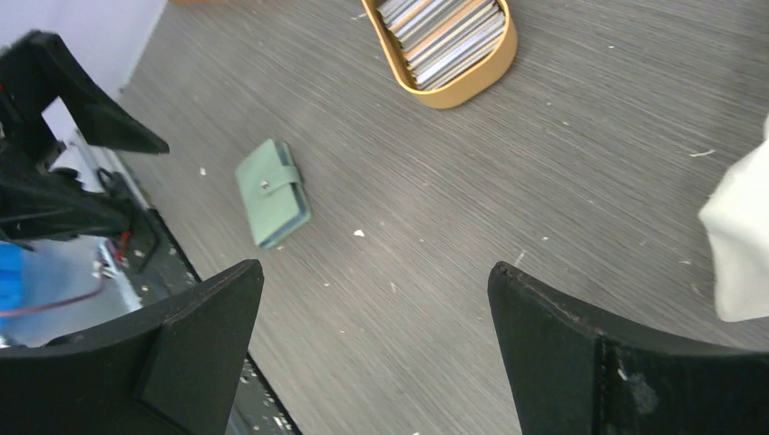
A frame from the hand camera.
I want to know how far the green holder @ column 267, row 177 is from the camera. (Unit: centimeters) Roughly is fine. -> 43 cm
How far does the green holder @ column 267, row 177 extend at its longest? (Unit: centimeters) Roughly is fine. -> 11 cm
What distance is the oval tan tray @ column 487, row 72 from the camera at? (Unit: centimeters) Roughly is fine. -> 31 cm
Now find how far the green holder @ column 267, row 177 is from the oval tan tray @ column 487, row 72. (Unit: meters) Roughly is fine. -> 0.25 m
